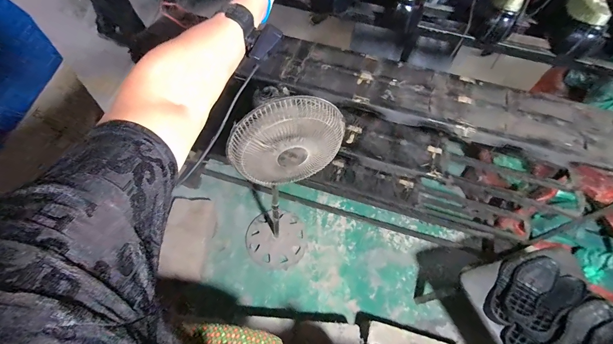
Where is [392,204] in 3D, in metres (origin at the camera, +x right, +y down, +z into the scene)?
(0.373, 0.139, 1.185)

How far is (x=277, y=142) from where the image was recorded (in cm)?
56.7

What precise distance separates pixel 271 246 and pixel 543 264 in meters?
1.028

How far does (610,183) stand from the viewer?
110.9cm

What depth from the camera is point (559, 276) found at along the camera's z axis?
874 mm

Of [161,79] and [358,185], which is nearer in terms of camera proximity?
[161,79]

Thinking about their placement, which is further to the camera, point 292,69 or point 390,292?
point 390,292

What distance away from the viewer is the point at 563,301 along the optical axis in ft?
2.671

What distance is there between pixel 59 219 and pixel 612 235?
1.721 metres

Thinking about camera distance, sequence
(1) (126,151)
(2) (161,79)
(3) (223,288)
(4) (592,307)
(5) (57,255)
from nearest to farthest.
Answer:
(5) (57,255) → (1) (126,151) → (2) (161,79) → (4) (592,307) → (3) (223,288)

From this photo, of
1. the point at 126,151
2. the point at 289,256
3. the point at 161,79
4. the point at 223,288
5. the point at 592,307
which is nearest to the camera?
the point at 126,151

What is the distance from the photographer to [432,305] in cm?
123.2

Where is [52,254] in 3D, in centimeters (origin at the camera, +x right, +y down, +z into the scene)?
(-14.7, 4.8, 15.9)

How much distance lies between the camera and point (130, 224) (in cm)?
21.2

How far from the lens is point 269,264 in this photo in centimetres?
124.9

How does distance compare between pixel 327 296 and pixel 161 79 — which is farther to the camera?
pixel 327 296

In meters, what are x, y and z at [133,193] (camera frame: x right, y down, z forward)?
(-0.140, 0.018, 0.222)

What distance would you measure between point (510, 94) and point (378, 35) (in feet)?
1.535

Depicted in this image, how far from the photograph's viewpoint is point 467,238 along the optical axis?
4.469ft

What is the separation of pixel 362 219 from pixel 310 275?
15.69 inches

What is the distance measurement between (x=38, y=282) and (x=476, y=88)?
98.2cm

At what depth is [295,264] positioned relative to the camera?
4.195 feet

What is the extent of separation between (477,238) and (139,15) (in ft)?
9.032
